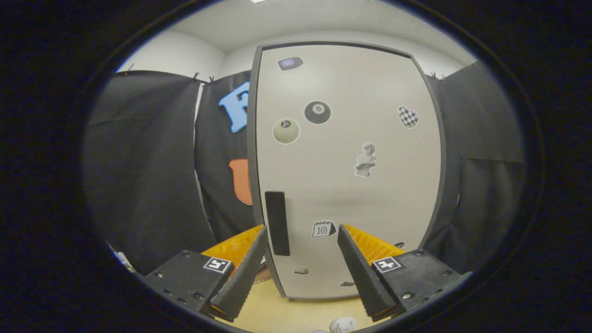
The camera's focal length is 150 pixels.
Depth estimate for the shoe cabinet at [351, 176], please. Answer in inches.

About 9.3 in

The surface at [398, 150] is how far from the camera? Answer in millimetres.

About 222 mm

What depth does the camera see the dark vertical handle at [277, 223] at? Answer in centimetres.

About 26.2 cm

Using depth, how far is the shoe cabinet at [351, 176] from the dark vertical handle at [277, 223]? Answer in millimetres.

About 162 mm

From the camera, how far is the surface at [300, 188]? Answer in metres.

About 0.249 m

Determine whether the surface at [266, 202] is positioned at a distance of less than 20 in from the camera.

Yes

